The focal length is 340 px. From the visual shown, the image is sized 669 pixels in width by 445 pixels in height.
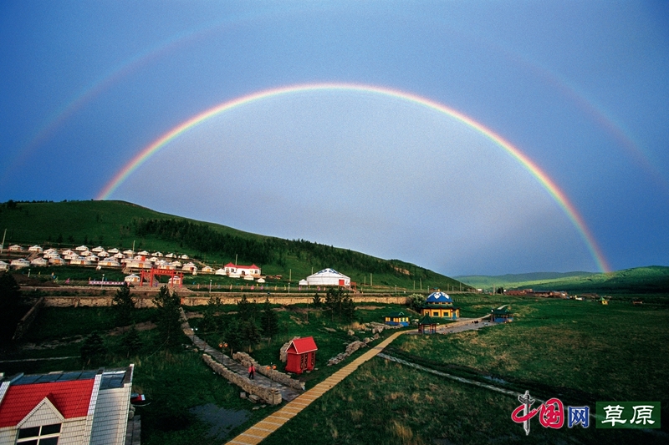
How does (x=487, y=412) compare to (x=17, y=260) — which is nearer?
(x=487, y=412)

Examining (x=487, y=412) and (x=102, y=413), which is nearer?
(x=102, y=413)

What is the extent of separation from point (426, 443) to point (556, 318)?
69987mm

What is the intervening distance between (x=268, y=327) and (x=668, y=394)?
114 feet

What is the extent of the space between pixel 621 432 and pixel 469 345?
2306 centimetres

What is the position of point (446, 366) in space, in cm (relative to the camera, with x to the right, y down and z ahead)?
(1076, 1387, 3278)

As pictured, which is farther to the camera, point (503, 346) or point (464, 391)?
point (503, 346)

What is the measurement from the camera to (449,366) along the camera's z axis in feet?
108

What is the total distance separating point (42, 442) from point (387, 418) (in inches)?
634

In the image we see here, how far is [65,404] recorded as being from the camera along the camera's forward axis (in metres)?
12.6

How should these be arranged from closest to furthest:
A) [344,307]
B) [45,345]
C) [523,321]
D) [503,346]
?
[45,345] < [503,346] < [344,307] < [523,321]

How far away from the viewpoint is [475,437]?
18.0 metres

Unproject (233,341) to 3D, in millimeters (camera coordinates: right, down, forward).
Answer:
(-9471, 11160, 31953)

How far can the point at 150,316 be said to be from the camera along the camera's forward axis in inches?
1688

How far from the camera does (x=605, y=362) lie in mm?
34469

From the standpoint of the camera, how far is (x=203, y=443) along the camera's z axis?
52.4ft

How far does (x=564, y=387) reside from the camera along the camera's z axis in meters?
26.8

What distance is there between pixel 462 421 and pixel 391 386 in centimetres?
666

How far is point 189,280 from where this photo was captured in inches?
2963

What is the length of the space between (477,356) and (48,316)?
4786cm

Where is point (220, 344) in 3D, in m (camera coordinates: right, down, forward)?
(-11.75, 12.57, 35.00)

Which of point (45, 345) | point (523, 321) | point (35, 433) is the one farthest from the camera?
point (523, 321)

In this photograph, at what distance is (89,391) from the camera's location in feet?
43.5
